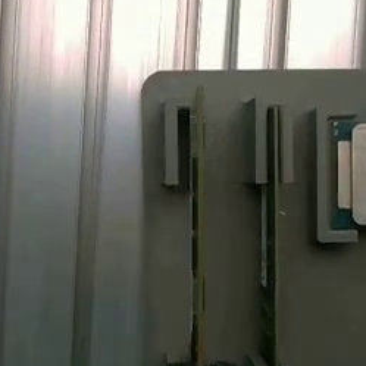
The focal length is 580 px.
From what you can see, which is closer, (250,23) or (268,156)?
(268,156)

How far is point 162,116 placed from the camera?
0.254m

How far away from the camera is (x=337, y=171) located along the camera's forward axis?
0.246 m

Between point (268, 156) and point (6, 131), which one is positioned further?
point (6, 131)

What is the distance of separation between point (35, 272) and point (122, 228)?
44mm

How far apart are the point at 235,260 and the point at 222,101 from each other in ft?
0.229

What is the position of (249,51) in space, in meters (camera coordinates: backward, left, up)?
(-0.264, -0.029, 0.059)

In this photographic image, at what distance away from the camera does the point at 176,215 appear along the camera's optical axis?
25.4 cm

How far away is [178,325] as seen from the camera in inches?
10.00

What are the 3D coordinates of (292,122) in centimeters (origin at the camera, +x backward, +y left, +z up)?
(-25.6, -4.8, 2.6)

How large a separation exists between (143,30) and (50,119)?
5.8 cm

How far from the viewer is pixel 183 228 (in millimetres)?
254

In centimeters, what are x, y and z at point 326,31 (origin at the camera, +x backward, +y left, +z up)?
(-26.6, -6.5, 6.8)

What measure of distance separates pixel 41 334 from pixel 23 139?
0.089m

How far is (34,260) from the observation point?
25.7 cm

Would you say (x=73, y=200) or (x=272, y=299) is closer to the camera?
(x=272, y=299)

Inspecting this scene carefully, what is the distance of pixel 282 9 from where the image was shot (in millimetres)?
266

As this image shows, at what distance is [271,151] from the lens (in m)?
0.232

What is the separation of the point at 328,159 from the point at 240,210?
43 millimetres

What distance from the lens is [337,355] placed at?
0.848ft

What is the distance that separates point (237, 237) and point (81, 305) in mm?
76
